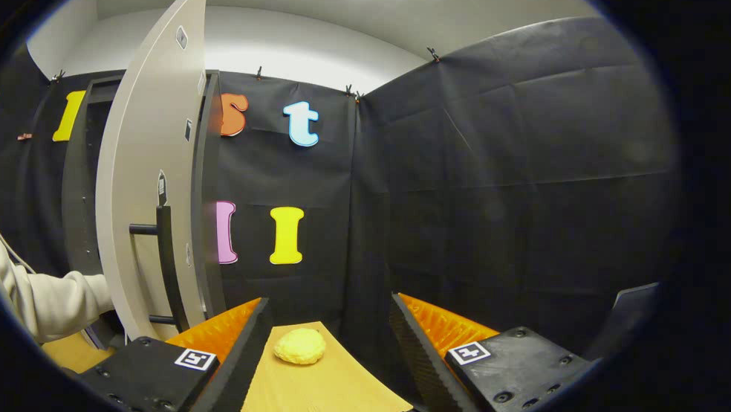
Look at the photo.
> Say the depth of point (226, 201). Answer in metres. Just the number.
0.790
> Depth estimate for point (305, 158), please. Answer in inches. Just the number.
38.2
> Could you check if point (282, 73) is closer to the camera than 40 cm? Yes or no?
No
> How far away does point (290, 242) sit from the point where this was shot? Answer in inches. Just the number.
36.2
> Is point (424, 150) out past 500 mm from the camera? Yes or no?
Yes
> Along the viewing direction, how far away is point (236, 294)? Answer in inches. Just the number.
31.1
